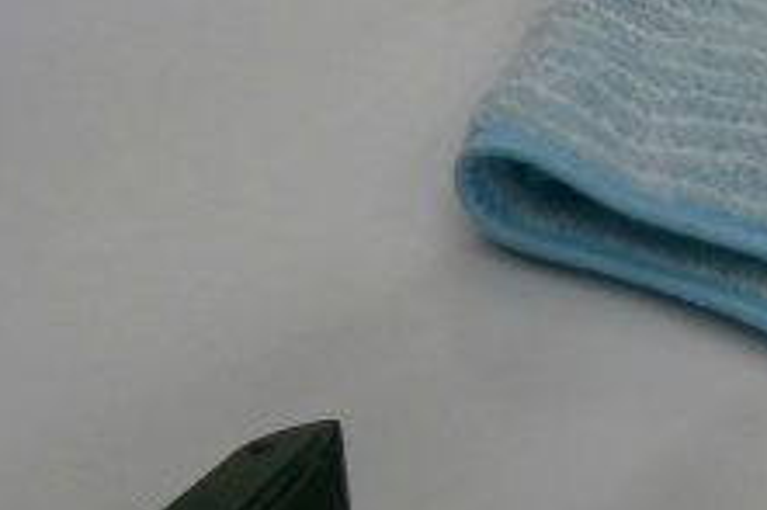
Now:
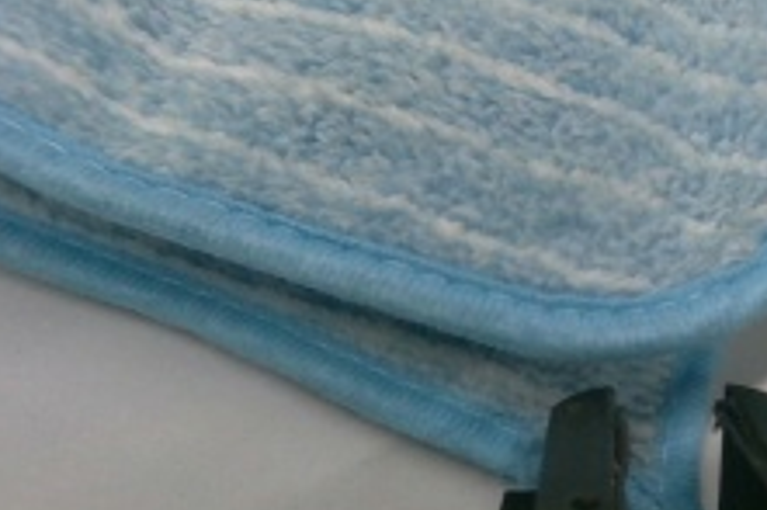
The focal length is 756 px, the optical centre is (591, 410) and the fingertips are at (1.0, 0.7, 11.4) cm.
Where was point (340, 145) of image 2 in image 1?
[752, 185]
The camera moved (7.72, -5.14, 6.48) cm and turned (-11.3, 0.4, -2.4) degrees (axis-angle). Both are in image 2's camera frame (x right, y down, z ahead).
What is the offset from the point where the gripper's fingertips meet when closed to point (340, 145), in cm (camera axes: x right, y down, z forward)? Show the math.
In image 1: (752, 185)
Lens distortion: small
Without the rotation = (752, 185) rotated by (11.3, -0.4, 2.4) degrees = (773, 18)
Parallax in x = 773 - 340 = 433 px
Pixels from centre = 773 - 591 = 182 px
Depth = (focal length * move right - pixels from centre * move ahead) / parallax = (756 * 7.72 - 182 * 6.48) / 433 = (5836.32 - 1179.36) / 433 = 4656.96 / 433 = 10.8 cm
Right of the camera = (x - centre x) * depth / focal length = (340 - 591) * 10.8 / 756 = -3.6 cm
Down from the camera = (y - centre y) * depth / focal length = (145 - 410) * 10.8 / 756 = -3.8 cm
Offset = (right, down, depth) - fingertips = (-3.6, -3.8, 10.8) - (1.0, 0.7, 11.4) = (-4.6, -4.5, -0.6) cm
Would closing now pinch that exact spot? no
